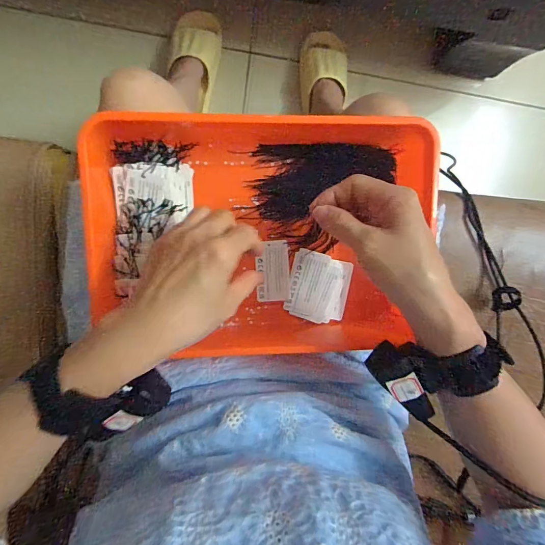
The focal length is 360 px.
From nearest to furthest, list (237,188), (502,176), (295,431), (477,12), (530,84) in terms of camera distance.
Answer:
1. (295,431)
2. (237,188)
3. (477,12)
4. (530,84)
5. (502,176)

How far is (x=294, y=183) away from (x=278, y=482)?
0.904 ft

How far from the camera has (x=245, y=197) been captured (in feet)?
1.241

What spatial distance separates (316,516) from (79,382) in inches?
7.14

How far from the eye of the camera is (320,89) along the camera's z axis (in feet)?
2.562

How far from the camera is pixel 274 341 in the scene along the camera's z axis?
39.1 centimetres

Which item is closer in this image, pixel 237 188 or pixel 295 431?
pixel 295 431

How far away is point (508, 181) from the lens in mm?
1087

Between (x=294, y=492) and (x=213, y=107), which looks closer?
(x=294, y=492)

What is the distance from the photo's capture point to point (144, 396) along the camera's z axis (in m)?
0.288

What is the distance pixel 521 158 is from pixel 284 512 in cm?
118.0

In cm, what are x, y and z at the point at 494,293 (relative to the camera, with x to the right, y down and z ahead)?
(30.2, 2.9, 48.7)

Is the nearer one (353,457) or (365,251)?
(365,251)

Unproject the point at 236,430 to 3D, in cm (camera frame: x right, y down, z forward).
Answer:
(-3.3, 14.7, 33.3)

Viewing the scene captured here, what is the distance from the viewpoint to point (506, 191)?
1094mm

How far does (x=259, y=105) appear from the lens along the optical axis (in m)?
0.815

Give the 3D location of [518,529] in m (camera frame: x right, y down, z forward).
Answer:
(0.180, 0.188, 0.261)

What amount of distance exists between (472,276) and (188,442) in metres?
0.421

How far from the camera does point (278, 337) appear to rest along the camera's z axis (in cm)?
39.1

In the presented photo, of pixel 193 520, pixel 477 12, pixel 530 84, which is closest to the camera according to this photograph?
pixel 193 520

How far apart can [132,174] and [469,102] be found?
1128 millimetres

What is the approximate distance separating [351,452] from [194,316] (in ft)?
0.732

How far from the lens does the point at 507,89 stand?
100.7cm
